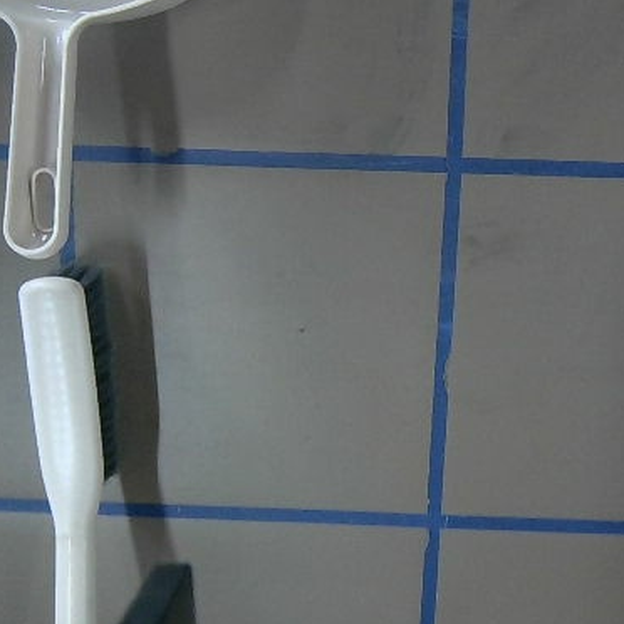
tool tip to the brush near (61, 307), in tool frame 19.3 centimeters left, 2.4 centimeters up and 29.6 centimeters forward.
